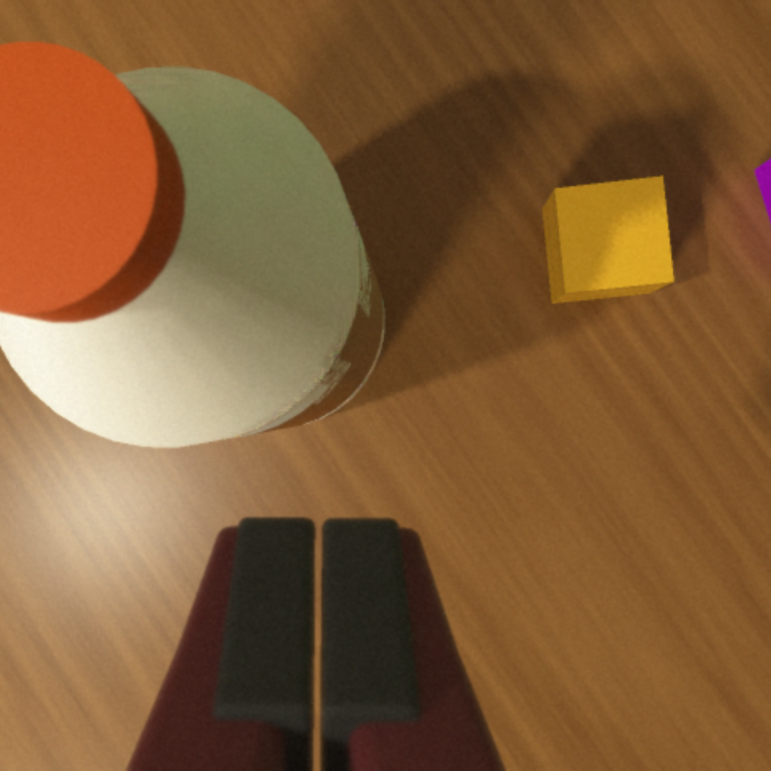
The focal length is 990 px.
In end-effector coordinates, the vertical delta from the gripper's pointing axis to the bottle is 0.038 meters up.
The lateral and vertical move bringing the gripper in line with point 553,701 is 0.068 meters to the right and 0.143 meters down.
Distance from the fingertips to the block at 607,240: 0.185 meters.
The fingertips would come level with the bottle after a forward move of 0.018 meters.
